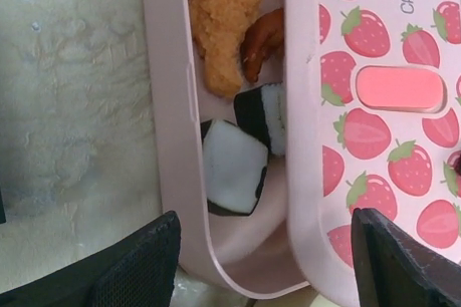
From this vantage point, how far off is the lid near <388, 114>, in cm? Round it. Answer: 19 centimetres
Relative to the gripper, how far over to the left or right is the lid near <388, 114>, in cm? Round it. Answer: 5 centimetres right
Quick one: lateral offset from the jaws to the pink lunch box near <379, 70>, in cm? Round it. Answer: 4 centimetres right
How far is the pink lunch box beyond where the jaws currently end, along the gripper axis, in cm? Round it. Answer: 7 centimetres
